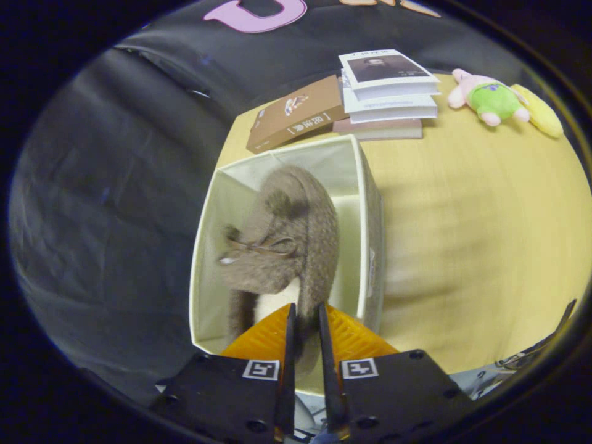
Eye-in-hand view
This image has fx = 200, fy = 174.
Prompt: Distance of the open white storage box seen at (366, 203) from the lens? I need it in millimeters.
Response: Roughly 151 mm.

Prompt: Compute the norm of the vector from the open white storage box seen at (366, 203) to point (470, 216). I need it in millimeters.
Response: My estimate is 228 mm.

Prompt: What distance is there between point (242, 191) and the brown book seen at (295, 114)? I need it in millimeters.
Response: Somewhere around 263 mm.

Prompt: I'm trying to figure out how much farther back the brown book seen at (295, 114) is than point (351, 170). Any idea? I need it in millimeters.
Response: Looks like 171 mm.

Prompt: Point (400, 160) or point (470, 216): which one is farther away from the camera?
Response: Probably point (400, 160).

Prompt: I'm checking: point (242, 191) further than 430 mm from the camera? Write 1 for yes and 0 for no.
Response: 0

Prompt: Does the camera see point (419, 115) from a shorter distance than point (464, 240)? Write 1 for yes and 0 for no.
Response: 0

